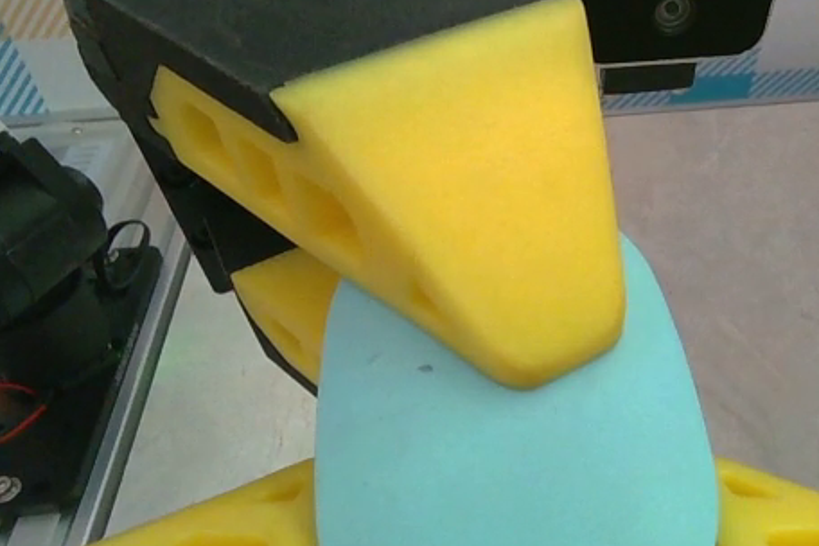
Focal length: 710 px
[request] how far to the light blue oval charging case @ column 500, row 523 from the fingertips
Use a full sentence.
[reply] The light blue oval charging case @ column 500, row 523 is located 3.0 centimeters from the end effector's fingertips.
